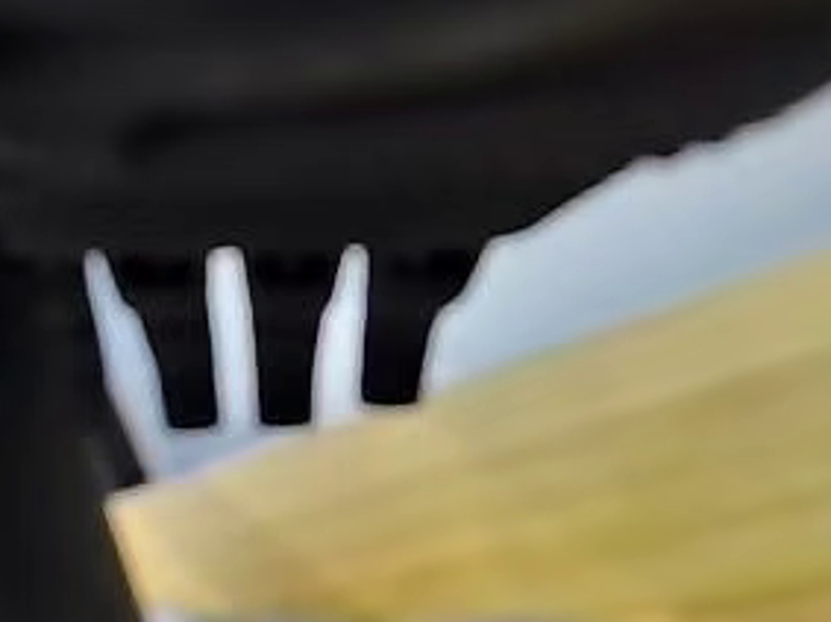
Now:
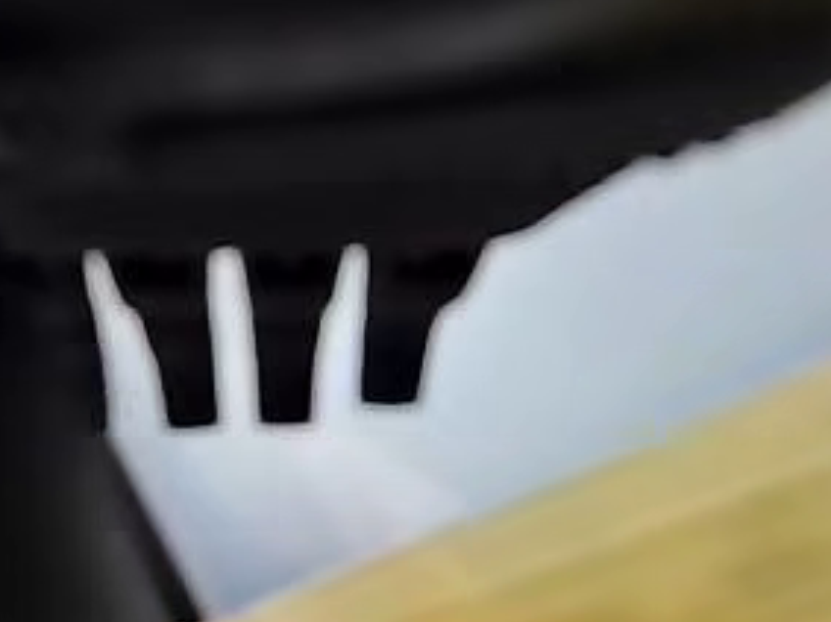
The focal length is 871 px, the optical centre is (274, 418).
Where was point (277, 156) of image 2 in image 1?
on the gripper
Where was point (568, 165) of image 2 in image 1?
on the gripper
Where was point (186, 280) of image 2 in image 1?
on the gripper
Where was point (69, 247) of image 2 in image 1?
on the gripper
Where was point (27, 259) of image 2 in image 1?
on the gripper
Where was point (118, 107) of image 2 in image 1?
on the gripper
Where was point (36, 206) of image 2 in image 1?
on the gripper
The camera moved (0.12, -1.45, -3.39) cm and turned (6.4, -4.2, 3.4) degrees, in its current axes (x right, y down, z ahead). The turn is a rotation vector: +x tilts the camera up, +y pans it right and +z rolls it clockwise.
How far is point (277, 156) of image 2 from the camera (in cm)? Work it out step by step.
Same point in image 1: it moves with the camera, so can't triangulate
Estimated depth: about 5.4 cm
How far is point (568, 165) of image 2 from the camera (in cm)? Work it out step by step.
Same point in image 1: it moves with the camera, so can't triangulate
Estimated depth: about 5.7 cm
